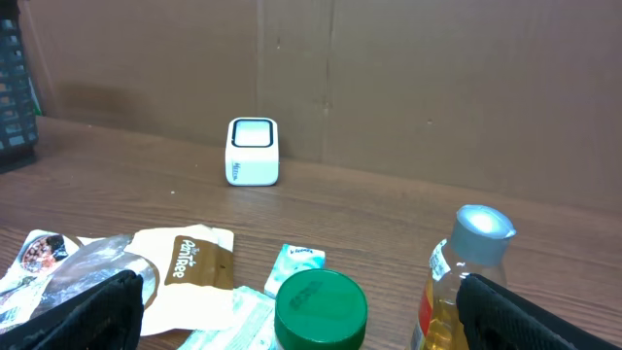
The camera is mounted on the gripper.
Operator: How much space is there between your fingertips and the jar @ (321, 307)?
[a] 220 millimetres
[b] 133 millimetres
Robot: b
Operator: For alignment with the tissue packet @ (298, 259), is a rightward move of the end effector required?
[a] Yes
[b] No
Robot: b
Operator: Advance the TCP 90 millimetres along its approach direction: would it remain short of the tissue packet @ (298, 259)?
[a] No
[b] Yes
Robot: b
